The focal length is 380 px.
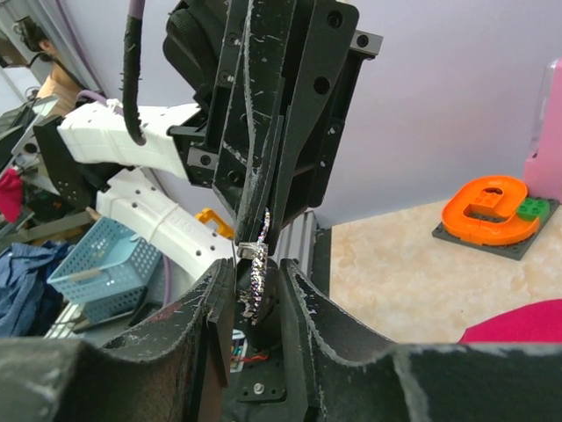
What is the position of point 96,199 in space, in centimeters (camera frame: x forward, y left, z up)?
(46.9, 23.4, 1.5)

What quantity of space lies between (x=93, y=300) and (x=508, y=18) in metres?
0.91

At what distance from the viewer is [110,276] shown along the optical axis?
0.76 m

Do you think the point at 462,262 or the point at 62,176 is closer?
the point at 62,176

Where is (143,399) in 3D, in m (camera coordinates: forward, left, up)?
(0.049, 0.018, -0.025)

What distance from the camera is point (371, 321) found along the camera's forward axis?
527mm

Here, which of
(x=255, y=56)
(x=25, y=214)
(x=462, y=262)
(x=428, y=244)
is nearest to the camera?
(x=255, y=56)

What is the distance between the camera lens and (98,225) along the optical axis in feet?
3.16

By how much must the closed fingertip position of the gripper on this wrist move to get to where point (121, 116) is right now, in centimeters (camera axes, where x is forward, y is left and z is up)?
(23.3, 15.3, 11.8)

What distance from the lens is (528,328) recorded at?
0.40 m

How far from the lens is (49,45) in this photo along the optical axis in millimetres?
646

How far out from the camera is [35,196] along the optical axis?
2748 mm

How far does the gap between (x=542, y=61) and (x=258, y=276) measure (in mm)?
655

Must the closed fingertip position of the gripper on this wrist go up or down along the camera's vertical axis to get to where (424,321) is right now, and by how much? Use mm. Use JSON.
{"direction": "down", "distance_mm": 122}

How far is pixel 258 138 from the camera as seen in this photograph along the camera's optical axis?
0.15 metres

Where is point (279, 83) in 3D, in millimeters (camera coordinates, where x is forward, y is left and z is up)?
(167, 1, 56)

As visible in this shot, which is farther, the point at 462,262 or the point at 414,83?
the point at 414,83

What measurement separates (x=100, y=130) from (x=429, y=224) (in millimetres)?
512

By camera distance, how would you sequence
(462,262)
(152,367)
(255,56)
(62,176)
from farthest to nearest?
1. (462,262)
2. (62,176)
3. (255,56)
4. (152,367)

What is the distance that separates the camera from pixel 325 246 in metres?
0.71

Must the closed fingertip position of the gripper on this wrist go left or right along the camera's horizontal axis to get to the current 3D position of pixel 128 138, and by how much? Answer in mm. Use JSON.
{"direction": "left", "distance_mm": 141}

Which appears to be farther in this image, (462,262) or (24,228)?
(24,228)

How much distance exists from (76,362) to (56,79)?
0.79 m

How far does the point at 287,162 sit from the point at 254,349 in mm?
448

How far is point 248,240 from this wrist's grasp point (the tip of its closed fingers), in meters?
0.02

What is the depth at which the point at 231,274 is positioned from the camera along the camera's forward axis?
0.13 m

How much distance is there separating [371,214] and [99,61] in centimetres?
59.3
